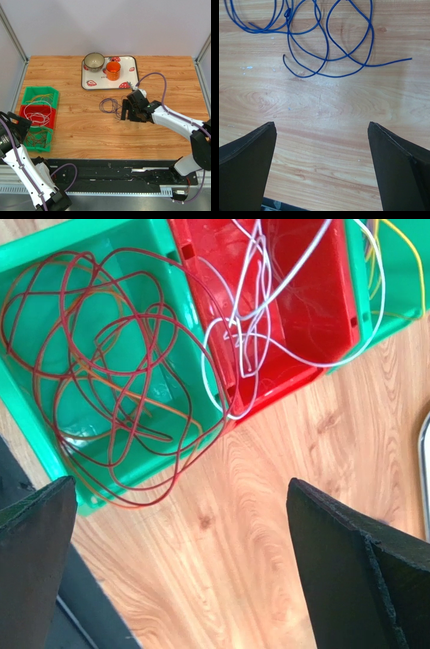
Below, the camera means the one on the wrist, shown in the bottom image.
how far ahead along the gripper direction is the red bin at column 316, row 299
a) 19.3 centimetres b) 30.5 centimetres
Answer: a
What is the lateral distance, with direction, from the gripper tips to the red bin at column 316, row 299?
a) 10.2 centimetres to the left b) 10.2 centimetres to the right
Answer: b
